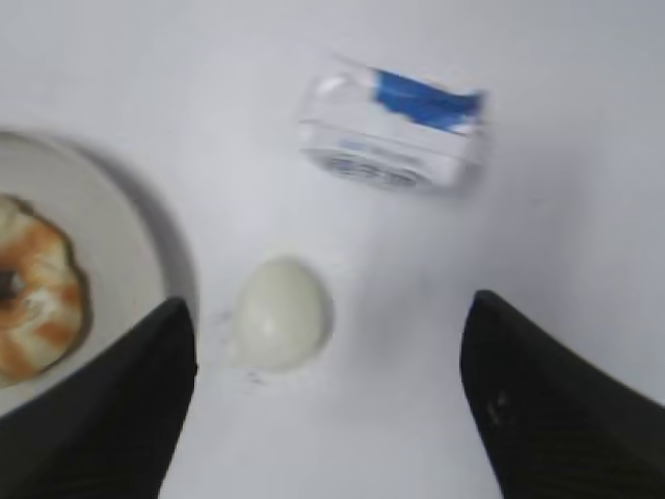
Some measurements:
gripper advance to level with the pale egg (centimetres):
11.7
